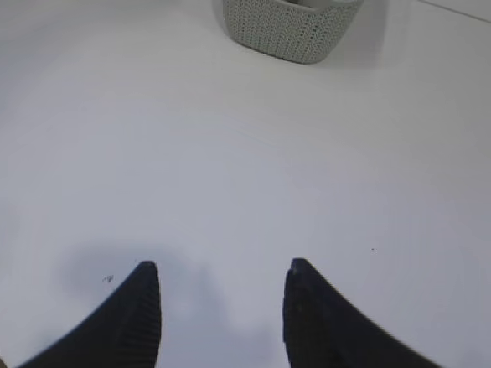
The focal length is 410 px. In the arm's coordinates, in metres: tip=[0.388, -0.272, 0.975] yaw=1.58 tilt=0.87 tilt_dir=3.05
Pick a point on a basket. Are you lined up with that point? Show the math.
Basket: pixel (279, 28)
Where the gripper would land if it went straight down: (184, 335)
Offset right in the image ≈ 0.092 m
Offset up in the image ≈ 0.299 m
Image right, in the arm's axes = (cos(yaw), sin(yaw)) = (cos(1.58), sin(1.58)) = (-0.009, 1.000)
Image up, in the arm's axes = (-sin(yaw), cos(yaw)) = (-1.000, -0.009)
Move = offset right × image right + offset up × image up = 0.092 × (-0.009, 1.000) + 0.299 × (-1.000, -0.009) = (-0.300, 0.089) m
Target = tip + move = (0.388, -0.272) + (-0.300, 0.089) = (0.088, -0.183) m
Distance to move = √((-0.300)² + 0.089²) = 0.313 m
Lined up (within 0.02 m)? 0.313 ≥ 0.02, so no
